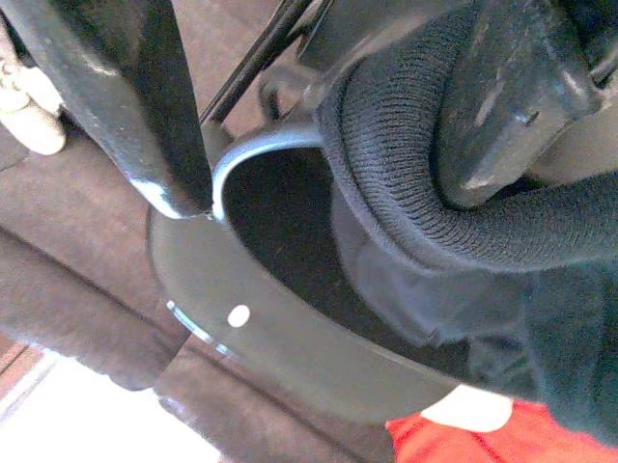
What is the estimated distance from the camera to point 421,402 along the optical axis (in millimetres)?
450

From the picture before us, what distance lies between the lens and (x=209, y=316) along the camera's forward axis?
0.433 m

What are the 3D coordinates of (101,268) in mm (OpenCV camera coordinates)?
(-490, 83, 919)

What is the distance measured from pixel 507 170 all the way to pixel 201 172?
67mm

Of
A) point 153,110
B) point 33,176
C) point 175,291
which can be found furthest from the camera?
point 33,176

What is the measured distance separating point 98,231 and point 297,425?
69.6 centimetres

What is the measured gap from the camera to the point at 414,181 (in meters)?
0.081

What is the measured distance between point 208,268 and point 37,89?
1.962 ft

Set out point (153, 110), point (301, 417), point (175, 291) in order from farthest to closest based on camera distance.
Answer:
point (301, 417), point (175, 291), point (153, 110)

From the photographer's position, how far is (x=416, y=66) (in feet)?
0.253

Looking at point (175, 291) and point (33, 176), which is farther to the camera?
point (33, 176)

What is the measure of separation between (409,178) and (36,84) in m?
0.873

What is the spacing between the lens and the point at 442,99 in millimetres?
78

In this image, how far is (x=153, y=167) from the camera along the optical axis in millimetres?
73

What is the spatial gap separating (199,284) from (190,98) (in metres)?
0.354

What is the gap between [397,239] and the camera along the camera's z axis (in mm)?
91

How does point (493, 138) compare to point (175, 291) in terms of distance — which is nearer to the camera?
point (493, 138)

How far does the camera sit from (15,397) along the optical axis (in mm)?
1019

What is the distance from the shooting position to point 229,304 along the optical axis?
0.427m

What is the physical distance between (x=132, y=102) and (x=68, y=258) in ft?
3.307

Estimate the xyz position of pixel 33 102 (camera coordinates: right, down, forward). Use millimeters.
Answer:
(-538, -256, 759)

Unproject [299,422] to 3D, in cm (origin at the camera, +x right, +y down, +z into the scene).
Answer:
(-2.4, 49.9, 102.0)

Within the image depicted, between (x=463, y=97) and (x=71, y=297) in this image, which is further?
(x=71, y=297)
